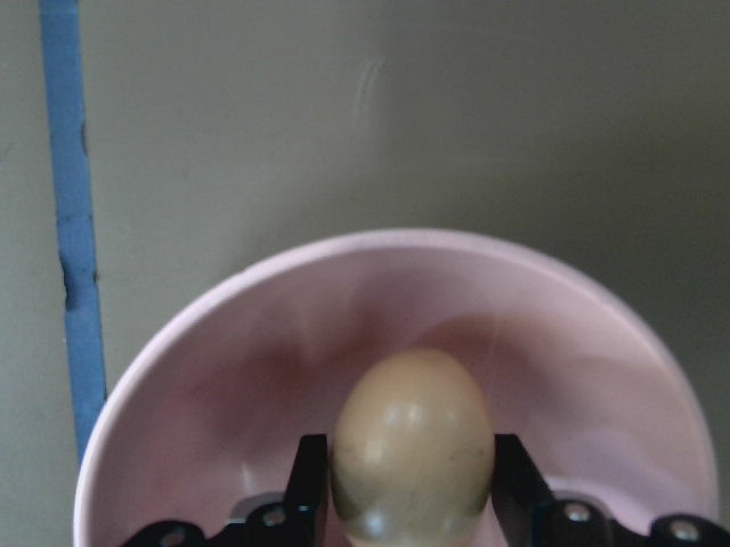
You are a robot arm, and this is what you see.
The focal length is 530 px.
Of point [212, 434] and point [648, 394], point [648, 394] is higher.
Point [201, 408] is 3 cm above the table.
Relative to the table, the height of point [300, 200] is 0 cm.
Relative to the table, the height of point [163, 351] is 5 cm.
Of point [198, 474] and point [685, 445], point [198, 474] is lower.
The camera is 15 cm above the table.
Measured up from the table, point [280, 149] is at 0 cm.
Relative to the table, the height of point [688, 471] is 5 cm.
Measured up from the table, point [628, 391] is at 4 cm.
